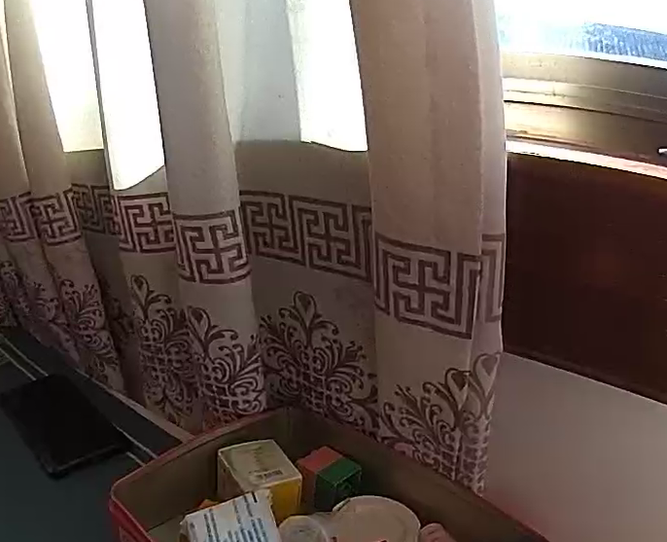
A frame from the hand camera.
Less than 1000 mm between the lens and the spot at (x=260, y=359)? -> yes
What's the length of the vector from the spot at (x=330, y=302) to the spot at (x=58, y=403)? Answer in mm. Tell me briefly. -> Somewhere around 303 mm.
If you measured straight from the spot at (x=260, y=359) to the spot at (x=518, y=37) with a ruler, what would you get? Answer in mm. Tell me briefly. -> Estimated: 326 mm.
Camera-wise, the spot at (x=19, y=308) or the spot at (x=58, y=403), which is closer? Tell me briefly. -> The spot at (x=58, y=403), I think.
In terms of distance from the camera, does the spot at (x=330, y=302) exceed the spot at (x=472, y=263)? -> yes
